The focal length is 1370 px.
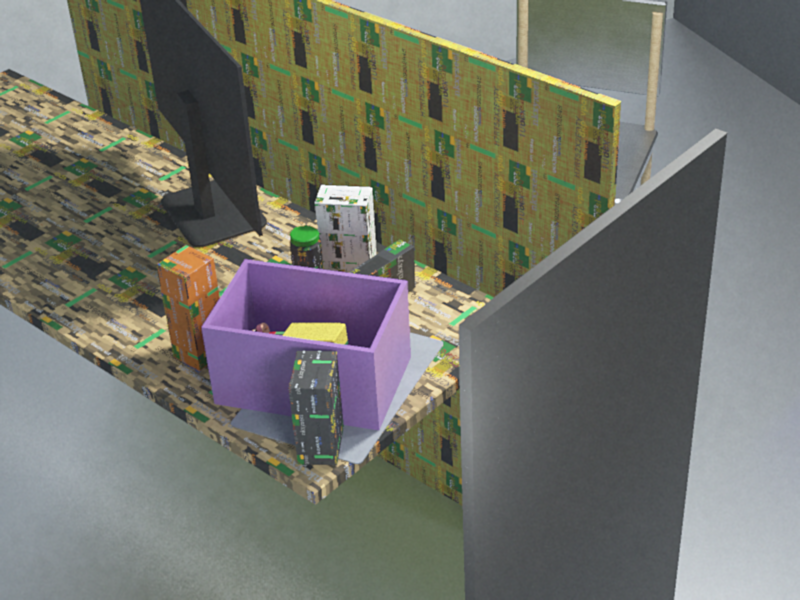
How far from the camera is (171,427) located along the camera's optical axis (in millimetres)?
3706

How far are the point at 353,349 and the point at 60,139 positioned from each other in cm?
125.4

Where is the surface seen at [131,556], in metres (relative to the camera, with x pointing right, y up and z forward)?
(-0.652, -0.623, 3.338)

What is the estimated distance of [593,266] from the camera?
6.230 feet

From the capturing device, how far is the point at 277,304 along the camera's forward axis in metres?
2.474

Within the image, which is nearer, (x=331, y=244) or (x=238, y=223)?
(x=331, y=244)

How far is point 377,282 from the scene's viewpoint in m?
2.379

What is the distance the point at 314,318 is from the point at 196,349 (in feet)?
0.711

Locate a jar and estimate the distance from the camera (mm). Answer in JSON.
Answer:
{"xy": [306, 247], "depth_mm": 2597}

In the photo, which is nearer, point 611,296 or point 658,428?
point 611,296

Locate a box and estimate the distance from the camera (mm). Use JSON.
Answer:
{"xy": [188, 302], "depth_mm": 2377}

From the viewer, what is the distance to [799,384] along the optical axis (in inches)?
146.91

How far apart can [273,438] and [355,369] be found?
19.6 centimetres

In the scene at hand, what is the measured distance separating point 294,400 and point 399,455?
1.361 metres

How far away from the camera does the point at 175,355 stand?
8.193 ft

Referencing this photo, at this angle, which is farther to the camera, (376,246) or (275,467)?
(376,246)

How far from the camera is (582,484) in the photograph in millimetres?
2151

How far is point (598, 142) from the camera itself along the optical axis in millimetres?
2528

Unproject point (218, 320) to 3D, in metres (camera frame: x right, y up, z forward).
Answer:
(-0.309, -0.035, 2.336)
